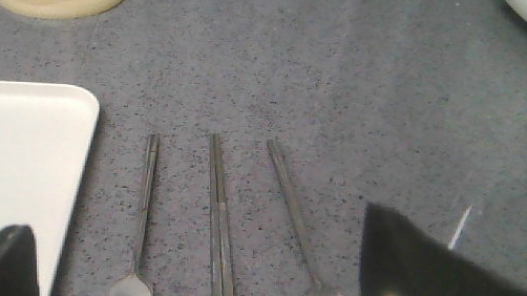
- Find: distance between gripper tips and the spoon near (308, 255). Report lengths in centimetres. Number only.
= 22.3
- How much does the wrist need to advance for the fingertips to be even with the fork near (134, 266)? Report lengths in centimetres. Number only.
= 15.3
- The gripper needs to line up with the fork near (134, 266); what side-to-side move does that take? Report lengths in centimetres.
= left by 3.8
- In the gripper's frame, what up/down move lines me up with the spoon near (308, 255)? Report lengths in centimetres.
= down by 12.2
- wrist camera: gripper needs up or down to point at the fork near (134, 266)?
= down
